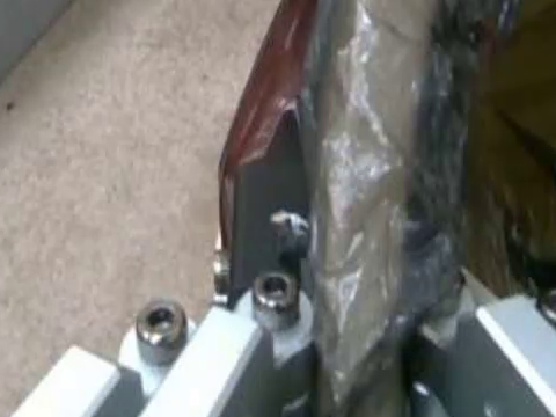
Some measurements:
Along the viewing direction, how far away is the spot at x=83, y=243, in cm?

56.5 cm

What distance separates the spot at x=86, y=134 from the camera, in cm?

64.8 cm

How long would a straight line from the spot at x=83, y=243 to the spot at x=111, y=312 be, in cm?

7.2 cm

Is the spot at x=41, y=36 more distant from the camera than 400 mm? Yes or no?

Yes

